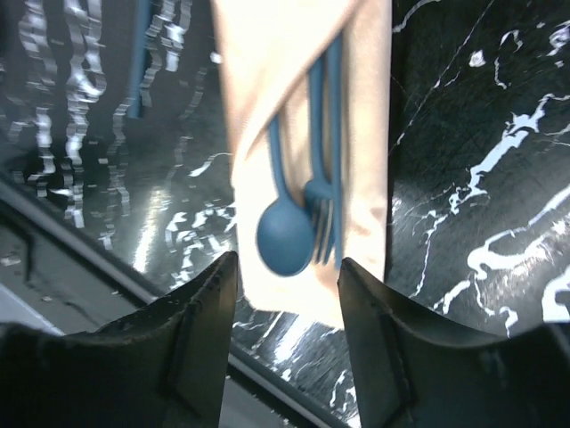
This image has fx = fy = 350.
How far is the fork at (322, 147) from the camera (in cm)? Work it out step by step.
Physical span ~ 10.9 cm
Edge pixels: (322, 56), (322, 262)
Apparent span = 262 - 56 = 206 px
Distance from the camera = focal length * physical span / apparent span = 350 * 10.9 / 206 = 18.5 cm
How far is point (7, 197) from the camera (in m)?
0.34
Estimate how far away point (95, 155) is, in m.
0.27
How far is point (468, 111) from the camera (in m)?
0.16
